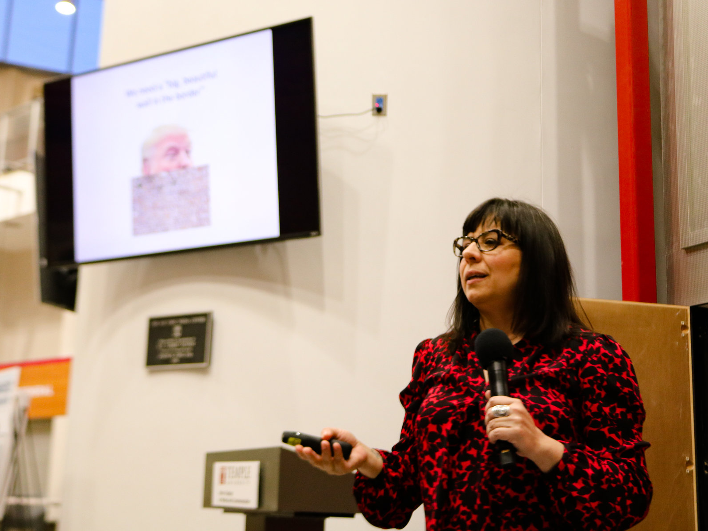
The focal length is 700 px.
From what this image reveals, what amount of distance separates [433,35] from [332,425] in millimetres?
1700

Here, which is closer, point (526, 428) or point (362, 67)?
point (526, 428)

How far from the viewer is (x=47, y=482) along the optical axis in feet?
16.1

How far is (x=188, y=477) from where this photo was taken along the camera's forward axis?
296 cm

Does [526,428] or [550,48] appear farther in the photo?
[550,48]

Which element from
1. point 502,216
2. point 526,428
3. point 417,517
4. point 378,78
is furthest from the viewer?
point 378,78

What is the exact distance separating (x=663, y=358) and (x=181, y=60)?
2.34 metres

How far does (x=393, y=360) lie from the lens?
9.09 ft

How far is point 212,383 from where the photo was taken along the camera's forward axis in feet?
9.91

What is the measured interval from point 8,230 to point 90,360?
359cm

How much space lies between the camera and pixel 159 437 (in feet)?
10.0

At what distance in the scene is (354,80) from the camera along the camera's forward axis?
3038mm

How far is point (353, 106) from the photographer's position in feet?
9.91

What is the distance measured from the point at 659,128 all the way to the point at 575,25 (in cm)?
58

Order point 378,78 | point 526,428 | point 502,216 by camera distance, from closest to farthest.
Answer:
point 526,428 < point 502,216 < point 378,78

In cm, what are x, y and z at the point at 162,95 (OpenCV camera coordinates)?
(-87, -77, 318)

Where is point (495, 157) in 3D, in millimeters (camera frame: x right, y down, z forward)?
(586, -445, 2869)

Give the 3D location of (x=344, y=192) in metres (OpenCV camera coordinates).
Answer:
(-0.04, -0.31, 2.98)

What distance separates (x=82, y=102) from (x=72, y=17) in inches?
195

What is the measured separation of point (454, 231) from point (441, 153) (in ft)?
1.11

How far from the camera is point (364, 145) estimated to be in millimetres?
2982

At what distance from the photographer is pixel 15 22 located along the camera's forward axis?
8053 mm
